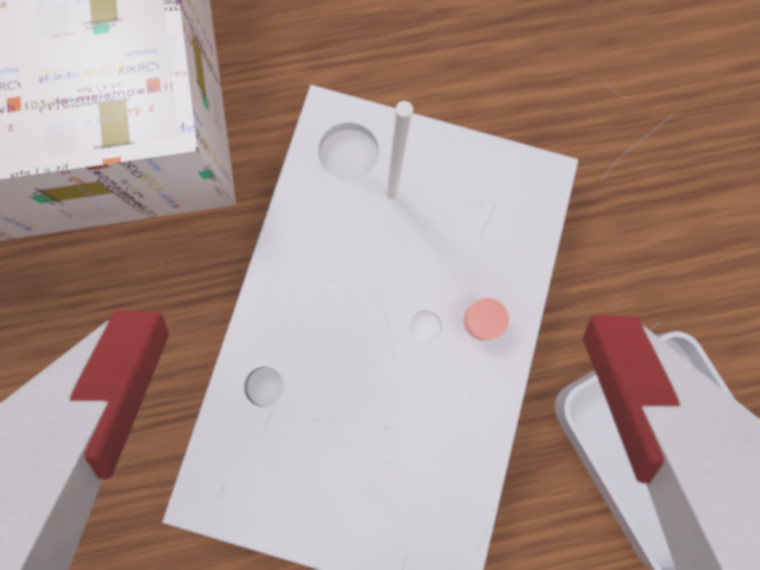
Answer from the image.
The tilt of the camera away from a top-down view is 10 deg.
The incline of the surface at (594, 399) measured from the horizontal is 0 deg.
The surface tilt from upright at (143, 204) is 0 deg.
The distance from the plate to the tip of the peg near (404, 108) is 7 centimeters.
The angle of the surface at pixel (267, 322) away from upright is 90 deg.
